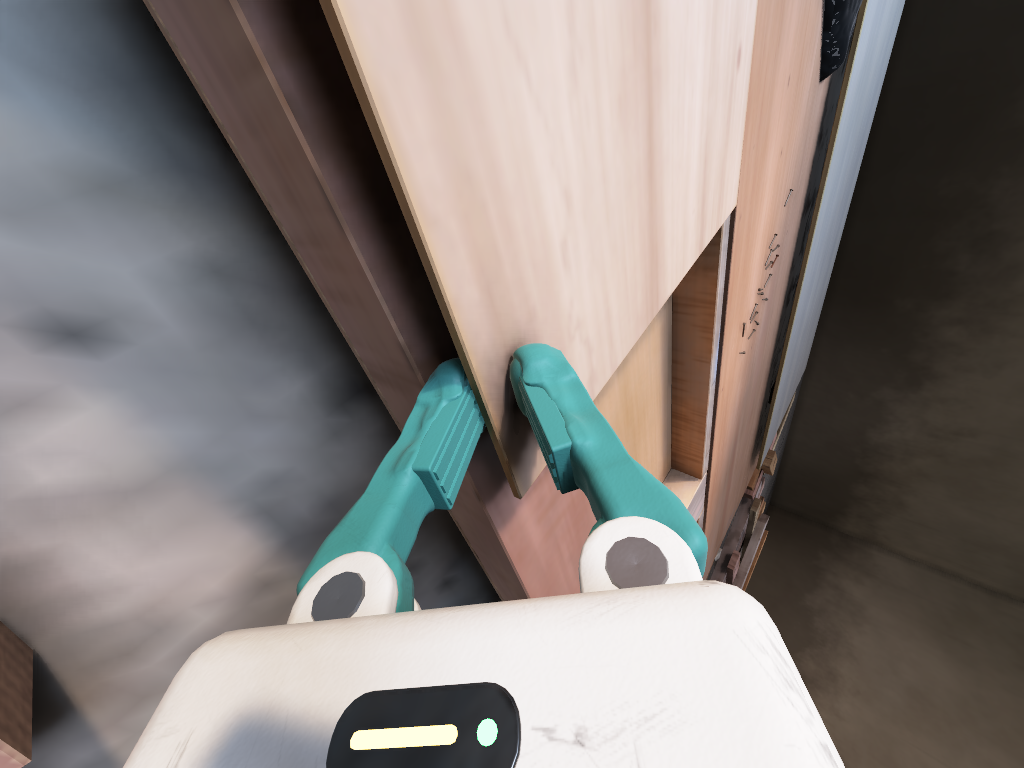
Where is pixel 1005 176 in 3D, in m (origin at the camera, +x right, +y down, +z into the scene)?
(1.728, -0.727, 1.385)

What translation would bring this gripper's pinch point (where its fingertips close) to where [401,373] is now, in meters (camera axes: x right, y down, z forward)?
(-0.032, -0.002, 0.004)

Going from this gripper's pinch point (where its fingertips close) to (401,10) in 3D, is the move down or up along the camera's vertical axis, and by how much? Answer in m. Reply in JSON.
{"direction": "up", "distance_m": 0.063}

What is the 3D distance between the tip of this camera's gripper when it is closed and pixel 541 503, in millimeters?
96

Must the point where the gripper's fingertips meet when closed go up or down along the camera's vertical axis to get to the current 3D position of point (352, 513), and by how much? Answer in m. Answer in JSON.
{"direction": "down", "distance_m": 0.029}

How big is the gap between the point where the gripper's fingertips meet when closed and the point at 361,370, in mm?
103

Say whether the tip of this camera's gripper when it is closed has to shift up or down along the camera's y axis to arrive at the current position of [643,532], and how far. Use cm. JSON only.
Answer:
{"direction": "down", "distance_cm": 2.5}

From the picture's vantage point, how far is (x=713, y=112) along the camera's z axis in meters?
0.204

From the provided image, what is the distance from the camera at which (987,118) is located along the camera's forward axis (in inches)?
52.57

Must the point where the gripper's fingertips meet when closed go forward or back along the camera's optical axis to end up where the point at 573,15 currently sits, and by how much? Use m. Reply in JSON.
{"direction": "back", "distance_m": 0.020}

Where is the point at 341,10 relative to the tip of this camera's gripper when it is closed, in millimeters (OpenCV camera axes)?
(-23, -57, -62)

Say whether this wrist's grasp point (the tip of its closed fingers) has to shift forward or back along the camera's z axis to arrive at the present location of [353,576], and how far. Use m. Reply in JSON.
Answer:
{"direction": "back", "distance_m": 0.053}

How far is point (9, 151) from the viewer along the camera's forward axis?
0.104 metres

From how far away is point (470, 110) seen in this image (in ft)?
0.277

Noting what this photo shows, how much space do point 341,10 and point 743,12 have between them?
0.246 meters

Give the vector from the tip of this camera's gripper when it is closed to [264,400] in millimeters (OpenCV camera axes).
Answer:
(-100, 8, 43)

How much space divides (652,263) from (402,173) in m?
0.140

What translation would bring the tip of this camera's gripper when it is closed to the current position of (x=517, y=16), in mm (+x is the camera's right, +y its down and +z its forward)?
(5, -81, -34)

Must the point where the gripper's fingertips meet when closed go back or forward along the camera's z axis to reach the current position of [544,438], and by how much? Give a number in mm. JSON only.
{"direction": "back", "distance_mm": 33}
